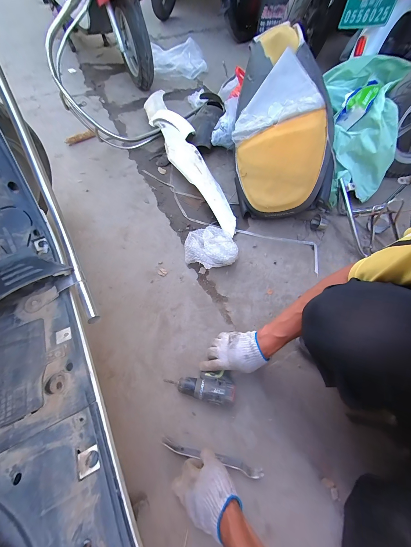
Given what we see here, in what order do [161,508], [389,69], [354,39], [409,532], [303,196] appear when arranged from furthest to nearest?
[354,39], [389,69], [303,196], [161,508], [409,532]

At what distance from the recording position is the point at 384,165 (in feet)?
2.414

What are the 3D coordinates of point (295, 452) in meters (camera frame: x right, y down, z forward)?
(0.208, 0.416, 0.490)

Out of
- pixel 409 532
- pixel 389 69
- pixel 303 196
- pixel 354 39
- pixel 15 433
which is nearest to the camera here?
pixel 409 532

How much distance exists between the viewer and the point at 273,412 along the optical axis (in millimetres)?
525

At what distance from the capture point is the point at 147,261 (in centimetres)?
72.0

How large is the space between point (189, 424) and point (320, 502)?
310 mm

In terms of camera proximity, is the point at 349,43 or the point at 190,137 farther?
the point at 349,43

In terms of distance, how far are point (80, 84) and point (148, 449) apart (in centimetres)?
171.0

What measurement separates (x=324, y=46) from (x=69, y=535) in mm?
1956

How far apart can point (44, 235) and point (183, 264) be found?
1.303 feet

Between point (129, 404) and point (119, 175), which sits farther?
point (119, 175)

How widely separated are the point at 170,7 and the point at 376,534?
2.393 metres

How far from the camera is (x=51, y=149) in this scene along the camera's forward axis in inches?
37.74

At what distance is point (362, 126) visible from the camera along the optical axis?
708 mm

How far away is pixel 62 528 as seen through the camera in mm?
194

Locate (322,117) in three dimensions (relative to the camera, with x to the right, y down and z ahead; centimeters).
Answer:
(36.4, -48.8, 66.0)

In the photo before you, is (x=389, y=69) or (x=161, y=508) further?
(x=389, y=69)

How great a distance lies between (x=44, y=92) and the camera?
3.885ft

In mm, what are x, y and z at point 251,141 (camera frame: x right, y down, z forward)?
(155, -442, 710)

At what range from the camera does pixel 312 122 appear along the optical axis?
0.653 meters

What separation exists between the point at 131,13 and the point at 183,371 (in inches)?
55.12

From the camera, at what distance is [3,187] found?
370 mm
